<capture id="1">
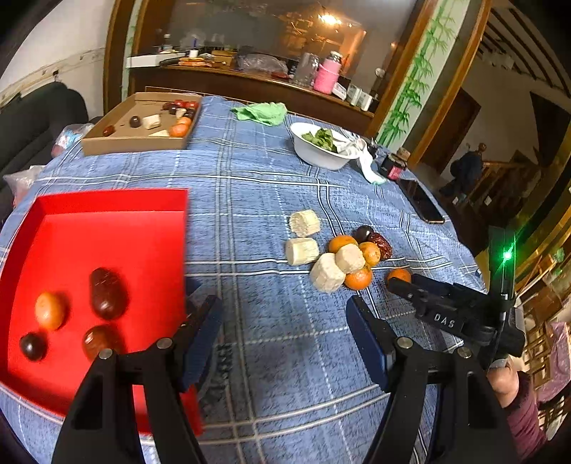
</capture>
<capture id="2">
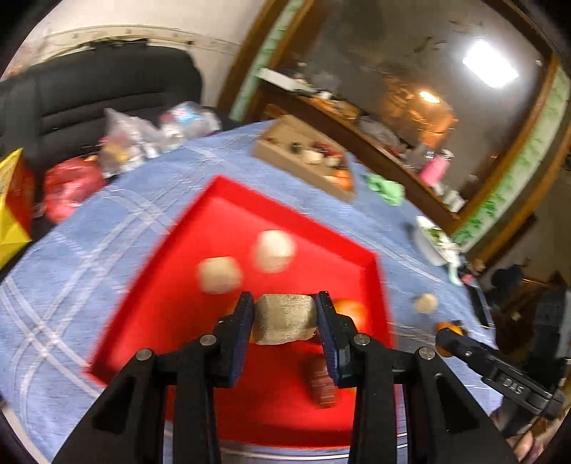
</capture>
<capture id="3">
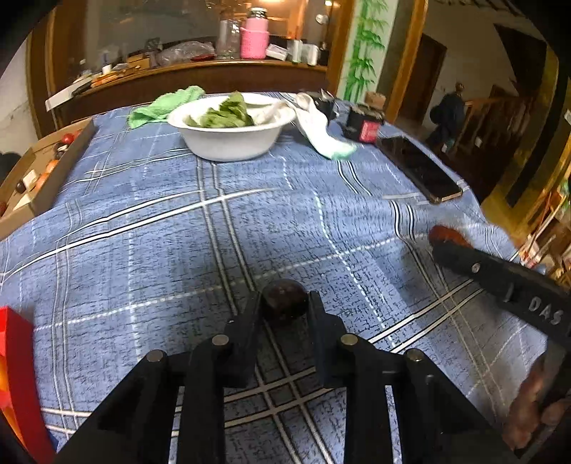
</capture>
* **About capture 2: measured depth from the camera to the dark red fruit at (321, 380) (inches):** 6
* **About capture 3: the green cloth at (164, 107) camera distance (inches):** 12
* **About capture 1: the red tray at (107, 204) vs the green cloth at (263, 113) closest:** red tray
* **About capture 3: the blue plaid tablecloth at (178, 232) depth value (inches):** 6
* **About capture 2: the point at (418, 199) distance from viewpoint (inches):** 33
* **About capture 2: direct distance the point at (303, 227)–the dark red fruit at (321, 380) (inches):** 7
